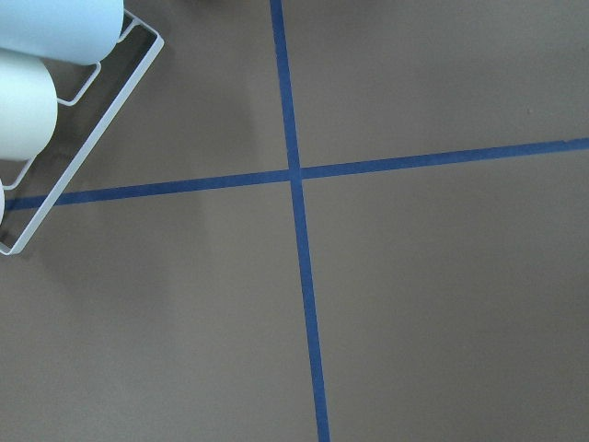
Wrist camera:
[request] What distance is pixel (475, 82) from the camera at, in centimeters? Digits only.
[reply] 35.7
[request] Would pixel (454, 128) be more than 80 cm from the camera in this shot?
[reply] no
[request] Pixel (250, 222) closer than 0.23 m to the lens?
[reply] no
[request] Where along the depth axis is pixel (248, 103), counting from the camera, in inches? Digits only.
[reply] 14.0
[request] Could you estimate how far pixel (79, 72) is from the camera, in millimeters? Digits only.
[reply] 356
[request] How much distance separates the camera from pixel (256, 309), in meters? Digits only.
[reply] 0.359
